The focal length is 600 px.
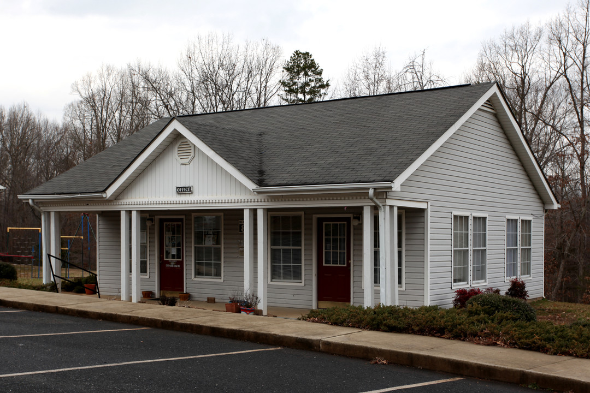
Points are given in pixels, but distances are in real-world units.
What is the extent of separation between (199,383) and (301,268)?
8.10m

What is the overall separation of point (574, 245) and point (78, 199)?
88.0 feet

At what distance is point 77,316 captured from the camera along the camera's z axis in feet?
40.9

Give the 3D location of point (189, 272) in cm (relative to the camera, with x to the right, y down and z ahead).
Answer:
(-294, 211, 1684)

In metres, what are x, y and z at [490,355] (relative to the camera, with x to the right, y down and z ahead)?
(2.63, 2.13, 8.10)

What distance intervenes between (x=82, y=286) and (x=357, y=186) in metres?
10.0

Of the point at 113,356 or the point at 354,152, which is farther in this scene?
the point at 354,152

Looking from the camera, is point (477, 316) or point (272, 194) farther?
point (272, 194)

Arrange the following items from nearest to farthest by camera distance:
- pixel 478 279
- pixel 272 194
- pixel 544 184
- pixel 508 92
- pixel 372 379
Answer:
1. pixel 372 379
2. pixel 272 194
3. pixel 478 279
4. pixel 544 184
5. pixel 508 92

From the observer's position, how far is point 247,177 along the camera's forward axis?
506 inches

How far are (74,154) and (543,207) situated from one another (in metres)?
35.8

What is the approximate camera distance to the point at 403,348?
8.47 metres

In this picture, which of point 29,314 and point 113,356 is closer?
point 113,356

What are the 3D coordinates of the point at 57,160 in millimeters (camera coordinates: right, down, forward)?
(-18519, -2785, 46938)

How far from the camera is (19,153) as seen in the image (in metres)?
46.6

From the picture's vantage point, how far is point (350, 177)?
1191 cm

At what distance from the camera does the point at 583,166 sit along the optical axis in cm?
2955

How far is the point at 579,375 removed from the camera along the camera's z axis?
7012 millimetres

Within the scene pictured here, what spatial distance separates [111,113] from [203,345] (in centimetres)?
3624

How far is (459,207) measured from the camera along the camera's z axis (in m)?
14.4

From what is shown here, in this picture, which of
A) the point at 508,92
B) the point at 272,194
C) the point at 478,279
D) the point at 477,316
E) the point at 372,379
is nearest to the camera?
the point at 372,379

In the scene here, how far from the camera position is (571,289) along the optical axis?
3419cm

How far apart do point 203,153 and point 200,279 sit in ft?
13.7
